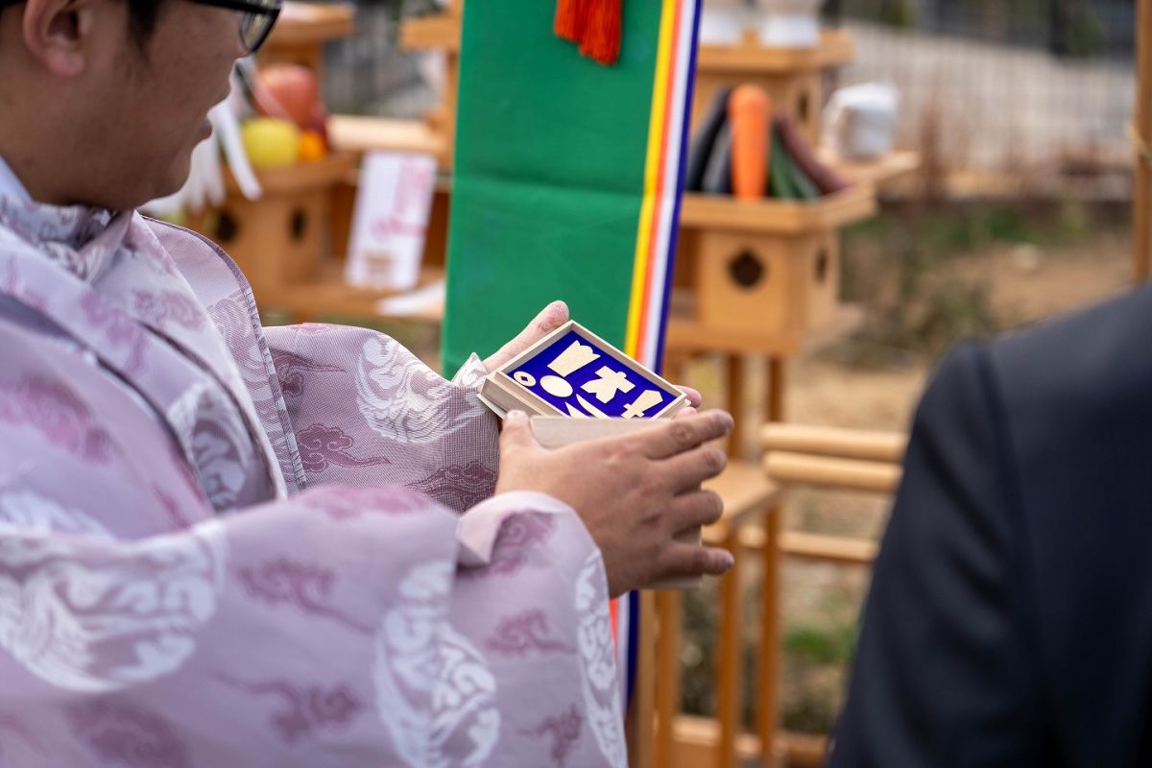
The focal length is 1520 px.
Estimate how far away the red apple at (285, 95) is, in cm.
353.7
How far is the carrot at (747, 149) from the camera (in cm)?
286.3
